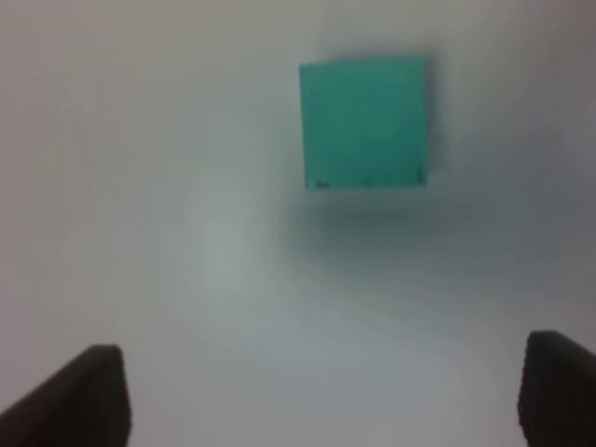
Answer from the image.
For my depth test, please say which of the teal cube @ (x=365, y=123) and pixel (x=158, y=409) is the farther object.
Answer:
The more distant is pixel (x=158, y=409).
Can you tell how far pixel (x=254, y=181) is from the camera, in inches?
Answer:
Estimated at 8.9 in.
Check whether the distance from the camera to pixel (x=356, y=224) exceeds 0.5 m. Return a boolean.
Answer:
false
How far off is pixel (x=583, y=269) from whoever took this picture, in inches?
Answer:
Estimated at 8.3 in.
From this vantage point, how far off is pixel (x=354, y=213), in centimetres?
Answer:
Roughly 22.3 cm from the viewpoint.
